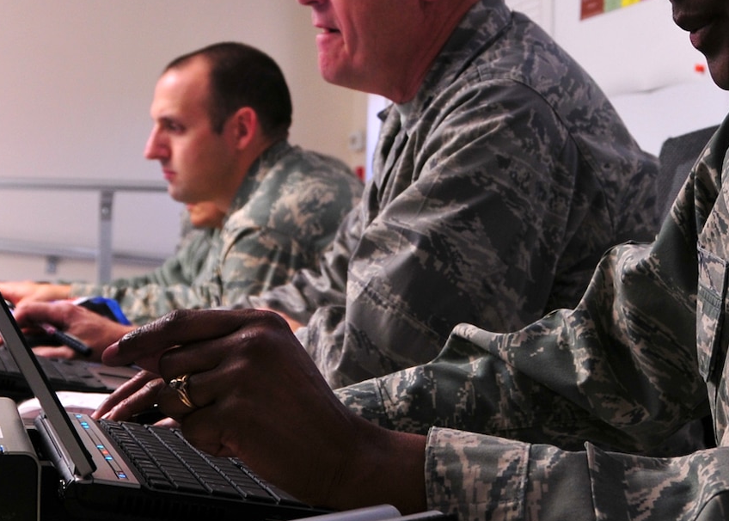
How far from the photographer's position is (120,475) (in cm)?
76

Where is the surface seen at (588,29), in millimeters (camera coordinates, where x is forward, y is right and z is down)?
(3188, 540, -557)

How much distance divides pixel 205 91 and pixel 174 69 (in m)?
0.17

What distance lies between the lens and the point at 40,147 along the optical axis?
4.95m

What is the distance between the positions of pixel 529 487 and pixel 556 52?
1135mm

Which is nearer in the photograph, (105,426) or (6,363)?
(105,426)

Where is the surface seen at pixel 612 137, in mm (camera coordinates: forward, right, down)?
(1689, 317, -157)

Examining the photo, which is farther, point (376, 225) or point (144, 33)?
point (144, 33)

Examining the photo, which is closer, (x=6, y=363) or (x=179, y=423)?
(x=179, y=423)

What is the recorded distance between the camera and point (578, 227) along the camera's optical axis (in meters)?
1.63

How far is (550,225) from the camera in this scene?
1.59 metres

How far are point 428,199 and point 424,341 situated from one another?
0.57 ft

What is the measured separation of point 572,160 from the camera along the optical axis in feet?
5.32

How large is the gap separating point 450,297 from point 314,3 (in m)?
0.71

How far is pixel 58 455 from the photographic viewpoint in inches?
31.3

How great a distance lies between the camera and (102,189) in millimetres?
4504

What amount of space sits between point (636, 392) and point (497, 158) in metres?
0.48

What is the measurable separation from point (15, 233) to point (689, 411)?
13.2 feet

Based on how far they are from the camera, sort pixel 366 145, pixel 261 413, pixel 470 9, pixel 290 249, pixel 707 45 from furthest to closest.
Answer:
pixel 366 145, pixel 290 249, pixel 470 9, pixel 707 45, pixel 261 413

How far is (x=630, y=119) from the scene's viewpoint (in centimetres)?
293

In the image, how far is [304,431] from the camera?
33.2 inches

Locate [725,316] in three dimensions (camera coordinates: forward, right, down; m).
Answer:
(1.05, 0.29, 0.04)

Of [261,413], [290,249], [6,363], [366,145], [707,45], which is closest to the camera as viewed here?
[261,413]
